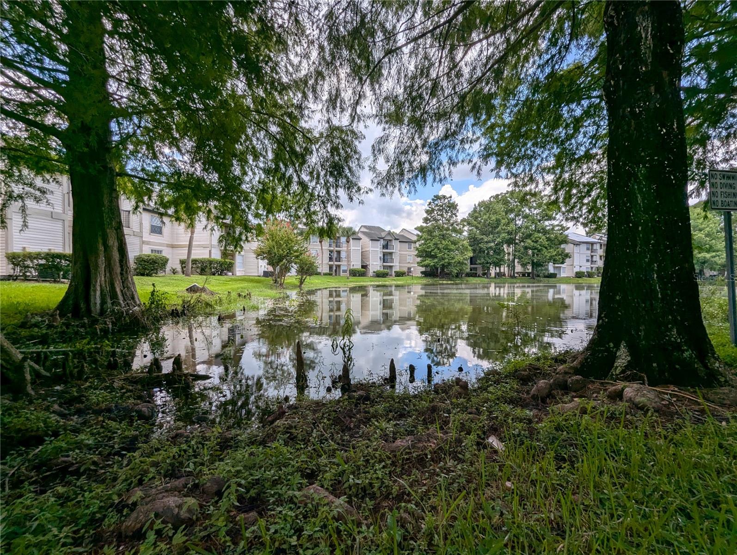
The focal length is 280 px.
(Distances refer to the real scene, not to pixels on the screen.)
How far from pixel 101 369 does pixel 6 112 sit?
3766 millimetres

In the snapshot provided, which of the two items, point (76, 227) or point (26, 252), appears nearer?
point (76, 227)

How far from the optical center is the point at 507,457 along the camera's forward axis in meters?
1.95

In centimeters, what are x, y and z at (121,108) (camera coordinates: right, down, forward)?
(-319, -218, 362)

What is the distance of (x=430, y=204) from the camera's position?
3900 centimetres

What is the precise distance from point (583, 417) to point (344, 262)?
43.3 metres

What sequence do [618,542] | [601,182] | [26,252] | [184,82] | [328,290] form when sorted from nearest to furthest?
[618,542], [184,82], [601,182], [26,252], [328,290]

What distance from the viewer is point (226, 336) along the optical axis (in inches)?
265

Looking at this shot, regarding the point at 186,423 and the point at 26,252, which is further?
the point at 26,252

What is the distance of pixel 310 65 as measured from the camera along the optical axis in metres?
4.36

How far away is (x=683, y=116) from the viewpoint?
2.94 meters

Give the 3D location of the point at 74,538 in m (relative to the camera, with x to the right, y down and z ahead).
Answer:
(-1.49, 1.32, 1.42)

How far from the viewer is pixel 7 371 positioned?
300 centimetres

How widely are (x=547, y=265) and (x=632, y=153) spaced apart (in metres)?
47.4

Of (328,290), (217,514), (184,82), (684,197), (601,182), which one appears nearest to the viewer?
(217,514)

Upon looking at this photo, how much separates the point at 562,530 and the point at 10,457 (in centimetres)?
367

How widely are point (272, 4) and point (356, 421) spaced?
5152 millimetres

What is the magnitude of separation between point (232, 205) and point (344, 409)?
220 inches

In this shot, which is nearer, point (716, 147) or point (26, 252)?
point (716, 147)

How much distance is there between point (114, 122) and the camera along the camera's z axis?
4.39 m

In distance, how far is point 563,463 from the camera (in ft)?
5.96

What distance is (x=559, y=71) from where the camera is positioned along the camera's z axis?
525cm

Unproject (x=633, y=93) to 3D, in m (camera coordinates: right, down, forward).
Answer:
(2.83, -1.97, 2.98)
